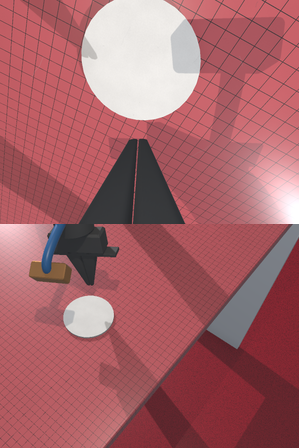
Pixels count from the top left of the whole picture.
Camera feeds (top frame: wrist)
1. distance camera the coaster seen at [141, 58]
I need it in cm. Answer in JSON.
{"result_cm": 12.9}
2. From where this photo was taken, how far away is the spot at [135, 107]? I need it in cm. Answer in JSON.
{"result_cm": 14.8}
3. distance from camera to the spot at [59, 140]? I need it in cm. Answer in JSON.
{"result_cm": 18.5}
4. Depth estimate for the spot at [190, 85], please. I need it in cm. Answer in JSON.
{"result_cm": 13.2}
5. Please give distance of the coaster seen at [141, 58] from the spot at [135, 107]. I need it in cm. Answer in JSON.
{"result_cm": 4.3}
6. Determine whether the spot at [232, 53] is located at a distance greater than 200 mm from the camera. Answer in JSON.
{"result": false}
